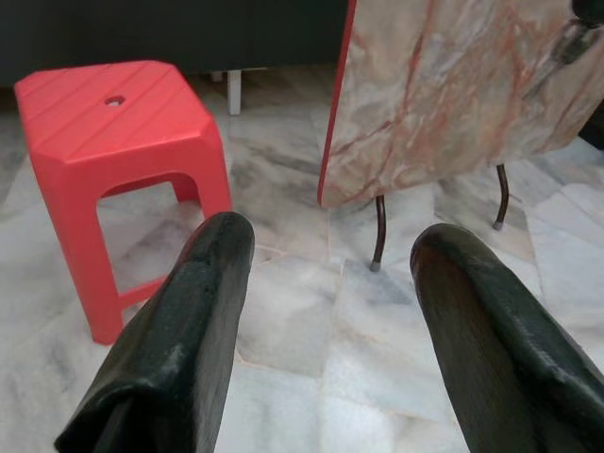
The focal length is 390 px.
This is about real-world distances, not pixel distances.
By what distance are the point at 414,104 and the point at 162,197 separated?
72.2 centimetres

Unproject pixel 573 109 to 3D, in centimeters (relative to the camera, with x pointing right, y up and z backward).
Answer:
(70.0, 31.1, -98.8)

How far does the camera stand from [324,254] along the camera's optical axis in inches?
40.31

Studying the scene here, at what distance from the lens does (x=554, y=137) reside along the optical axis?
3.415 ft

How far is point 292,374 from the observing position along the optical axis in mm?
804

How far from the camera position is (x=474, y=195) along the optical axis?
4.186 ft

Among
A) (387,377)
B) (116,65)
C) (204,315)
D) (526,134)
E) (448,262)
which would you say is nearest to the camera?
(204,315)

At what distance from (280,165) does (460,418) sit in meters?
1.194

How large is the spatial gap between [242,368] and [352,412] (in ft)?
0.793

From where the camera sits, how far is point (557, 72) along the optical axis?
839 millimetres

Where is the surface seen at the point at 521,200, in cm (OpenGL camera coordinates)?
(74.1, 9.8, -130.2)

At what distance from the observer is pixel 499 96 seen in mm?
804

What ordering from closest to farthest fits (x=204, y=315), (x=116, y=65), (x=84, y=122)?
1. (x=204, y=315)
2. (x=84, y=122)
3. (x=116, y=65)

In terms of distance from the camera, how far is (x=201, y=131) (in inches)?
23.64

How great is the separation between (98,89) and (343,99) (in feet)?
1.357

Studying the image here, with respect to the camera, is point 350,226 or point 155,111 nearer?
point 155,111

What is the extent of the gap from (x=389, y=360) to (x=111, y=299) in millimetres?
588

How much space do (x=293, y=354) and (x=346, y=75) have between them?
0.573 m

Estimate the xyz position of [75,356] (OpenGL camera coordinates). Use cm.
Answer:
(-46.5, -25.8, -77.4)

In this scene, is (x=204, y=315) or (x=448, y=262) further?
(x=448, y=262)

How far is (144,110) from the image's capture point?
2.029 ft

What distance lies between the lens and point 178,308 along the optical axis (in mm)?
62

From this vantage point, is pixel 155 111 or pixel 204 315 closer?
pixel 204 315
